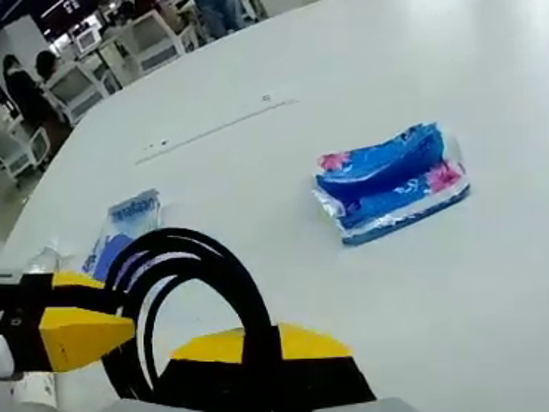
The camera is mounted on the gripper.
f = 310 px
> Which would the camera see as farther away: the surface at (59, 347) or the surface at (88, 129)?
the surface at (88, 129)
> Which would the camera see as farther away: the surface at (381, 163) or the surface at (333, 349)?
the surface at (381, 163)
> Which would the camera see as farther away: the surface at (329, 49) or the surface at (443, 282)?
the surface at (329, 49)
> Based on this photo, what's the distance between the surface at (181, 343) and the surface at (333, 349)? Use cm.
21 cm
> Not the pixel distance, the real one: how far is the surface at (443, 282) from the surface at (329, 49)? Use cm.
49 cm
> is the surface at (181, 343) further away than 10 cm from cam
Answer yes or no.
yes
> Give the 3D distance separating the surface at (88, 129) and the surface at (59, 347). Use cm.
93 cm
